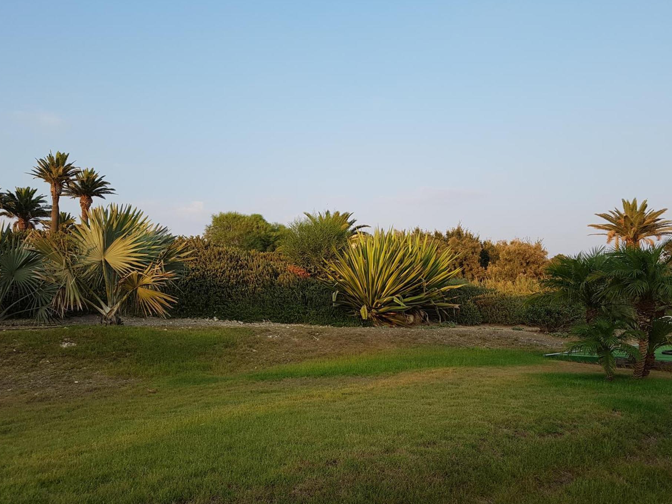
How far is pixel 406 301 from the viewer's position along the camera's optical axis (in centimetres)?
1962

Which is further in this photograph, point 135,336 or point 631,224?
point 631,224

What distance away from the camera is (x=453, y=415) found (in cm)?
684

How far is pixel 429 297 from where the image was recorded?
20.2 metres

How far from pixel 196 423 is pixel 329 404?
1.92 m

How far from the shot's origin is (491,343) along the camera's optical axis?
1612cm

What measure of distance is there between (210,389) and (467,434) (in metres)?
5.27

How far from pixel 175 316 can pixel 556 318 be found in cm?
1512

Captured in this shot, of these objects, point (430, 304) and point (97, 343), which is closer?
point (97, 343)

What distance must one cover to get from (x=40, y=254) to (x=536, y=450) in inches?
533

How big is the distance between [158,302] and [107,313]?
1434 millimetres

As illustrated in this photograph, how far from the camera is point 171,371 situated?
11.5 m

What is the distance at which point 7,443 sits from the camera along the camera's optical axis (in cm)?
625

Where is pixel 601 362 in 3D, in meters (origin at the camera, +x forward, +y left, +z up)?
(9.56, -4.72, -1.96)

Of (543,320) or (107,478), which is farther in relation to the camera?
(543,320)

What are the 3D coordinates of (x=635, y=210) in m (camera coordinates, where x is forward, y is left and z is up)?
(39.71, -22.18, 3.09)

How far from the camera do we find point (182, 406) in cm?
815

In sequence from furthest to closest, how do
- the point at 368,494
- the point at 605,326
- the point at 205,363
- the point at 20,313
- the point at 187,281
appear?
the point at 187,281 > the point at 20,313 > the point at 205,363 > the point at 605,326 > the point at 368,494

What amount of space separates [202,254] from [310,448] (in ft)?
54.9

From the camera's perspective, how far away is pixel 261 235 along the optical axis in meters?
54.6

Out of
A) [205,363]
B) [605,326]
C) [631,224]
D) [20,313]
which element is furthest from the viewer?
[631,224]

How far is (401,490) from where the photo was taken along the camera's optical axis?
15.2ft

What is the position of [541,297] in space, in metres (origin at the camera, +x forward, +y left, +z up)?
(11.46, -4.37, -0.97)
